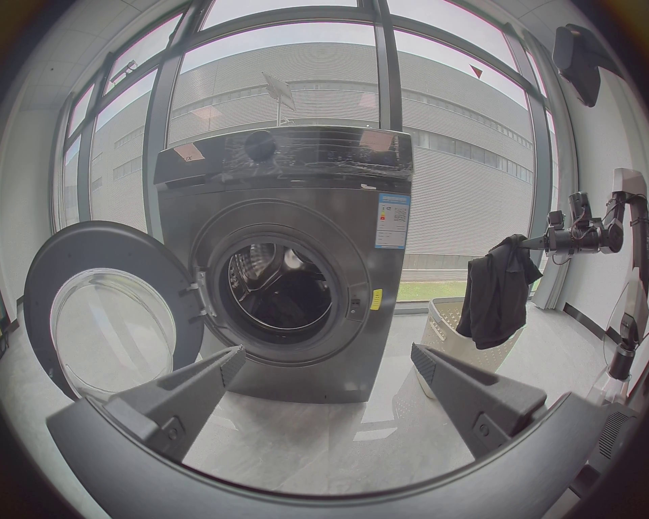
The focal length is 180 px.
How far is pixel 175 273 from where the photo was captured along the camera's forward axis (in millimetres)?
316

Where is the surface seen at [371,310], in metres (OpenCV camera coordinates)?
(0.114, 0.119, 0.398)

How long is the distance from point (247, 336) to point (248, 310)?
0.360 ft

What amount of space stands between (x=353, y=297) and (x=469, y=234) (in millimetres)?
1096

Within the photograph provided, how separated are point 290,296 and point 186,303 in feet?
1.017

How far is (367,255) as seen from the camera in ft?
1.170

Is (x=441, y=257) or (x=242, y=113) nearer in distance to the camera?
(x=242, y=113)

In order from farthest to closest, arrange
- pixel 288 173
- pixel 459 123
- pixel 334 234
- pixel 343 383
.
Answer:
pixel 459 123, pixel 343 383, pixel 334 234, pixel 288 173

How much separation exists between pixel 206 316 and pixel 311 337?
30.1 cm

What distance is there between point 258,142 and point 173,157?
22.1cm

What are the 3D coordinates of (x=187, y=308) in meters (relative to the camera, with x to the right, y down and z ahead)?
(-0.324, 0.117, 0.346)

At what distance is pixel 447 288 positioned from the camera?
110.1cm

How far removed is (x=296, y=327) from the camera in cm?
51.9

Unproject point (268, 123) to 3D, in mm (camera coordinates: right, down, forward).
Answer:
(-308, -758, 799)

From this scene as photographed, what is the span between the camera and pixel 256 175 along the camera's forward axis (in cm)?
30.3

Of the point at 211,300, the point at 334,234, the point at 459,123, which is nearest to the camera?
the point at 334,234

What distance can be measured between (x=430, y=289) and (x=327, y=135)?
3.890 ft

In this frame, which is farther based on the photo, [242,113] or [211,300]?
[242,113]

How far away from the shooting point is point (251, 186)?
0.313 m

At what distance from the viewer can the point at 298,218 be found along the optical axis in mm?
339

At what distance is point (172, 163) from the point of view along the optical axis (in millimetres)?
290

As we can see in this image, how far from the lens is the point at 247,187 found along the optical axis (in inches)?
12.36
